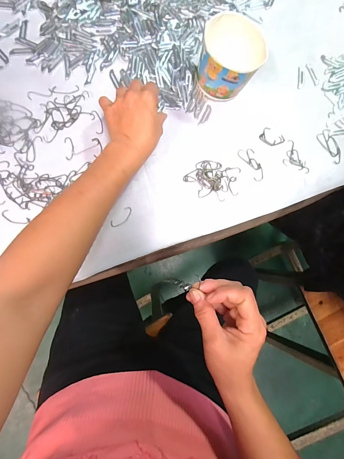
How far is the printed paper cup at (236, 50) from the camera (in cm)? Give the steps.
Endpoints: (227, 11), (227, 100)
Physical size ≈ 13.4 cm
Size in the image = 100 - 11 = 89 px
Focal length ≈ 260 px
Distance from the camera = focal length × physical size / size in the image = 260 × 13.4 / 89 = 39.1 cm
